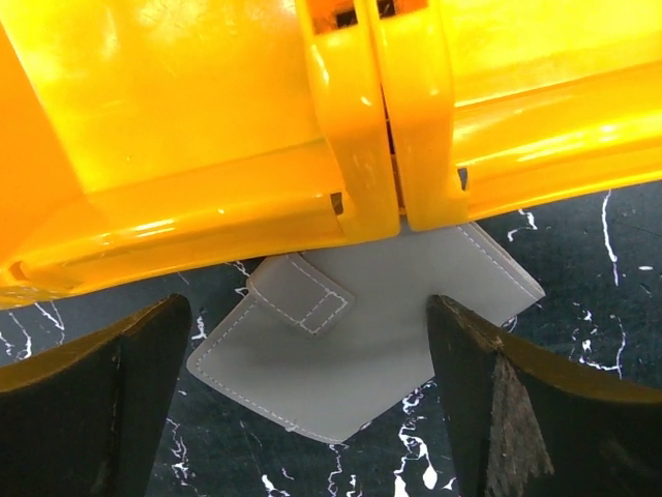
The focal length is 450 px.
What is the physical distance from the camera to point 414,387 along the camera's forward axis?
0.565ft

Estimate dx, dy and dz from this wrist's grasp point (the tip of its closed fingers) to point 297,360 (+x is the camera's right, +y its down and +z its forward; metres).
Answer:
(-0.003, 0.021, 0.011)

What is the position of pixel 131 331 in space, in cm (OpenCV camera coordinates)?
(-4.8, 2.0, 10.8)

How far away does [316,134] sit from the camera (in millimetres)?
146

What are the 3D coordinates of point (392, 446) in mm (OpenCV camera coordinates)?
(28, 91, 205)

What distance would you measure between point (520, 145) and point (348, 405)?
4.55 inches

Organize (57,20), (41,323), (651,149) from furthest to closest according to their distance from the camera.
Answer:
(41,323)
(57,20)
(651,149)

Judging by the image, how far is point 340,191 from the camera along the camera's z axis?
4.17 inches

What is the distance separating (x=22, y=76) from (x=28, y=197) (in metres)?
0.040

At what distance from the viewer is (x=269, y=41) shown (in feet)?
0.446

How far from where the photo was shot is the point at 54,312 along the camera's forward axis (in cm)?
18.8

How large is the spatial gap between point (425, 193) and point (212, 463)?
188mm

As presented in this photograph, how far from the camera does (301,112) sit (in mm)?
144

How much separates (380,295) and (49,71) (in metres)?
0.131

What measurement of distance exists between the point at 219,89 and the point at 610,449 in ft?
0.444

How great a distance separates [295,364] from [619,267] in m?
0.121

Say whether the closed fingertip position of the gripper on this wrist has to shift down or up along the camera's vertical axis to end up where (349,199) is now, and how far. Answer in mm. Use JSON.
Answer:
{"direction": "up", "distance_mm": 30}

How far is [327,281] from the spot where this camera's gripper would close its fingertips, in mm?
11

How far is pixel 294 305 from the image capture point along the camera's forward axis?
0.153 metres

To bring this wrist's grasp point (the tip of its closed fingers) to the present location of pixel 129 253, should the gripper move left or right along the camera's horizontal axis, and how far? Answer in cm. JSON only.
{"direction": "left", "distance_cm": 4.6}

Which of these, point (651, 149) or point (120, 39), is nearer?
point (651, 149)

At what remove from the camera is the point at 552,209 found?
152 mm

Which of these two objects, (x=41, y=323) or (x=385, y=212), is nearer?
(x=385, y=212)

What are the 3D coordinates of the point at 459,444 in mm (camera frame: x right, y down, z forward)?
(33, 51, 116)

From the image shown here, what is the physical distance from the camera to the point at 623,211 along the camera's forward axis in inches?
5.92

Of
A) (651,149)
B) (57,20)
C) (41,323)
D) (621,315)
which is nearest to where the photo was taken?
(651,149)

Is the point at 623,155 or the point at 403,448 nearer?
the point at 623,155
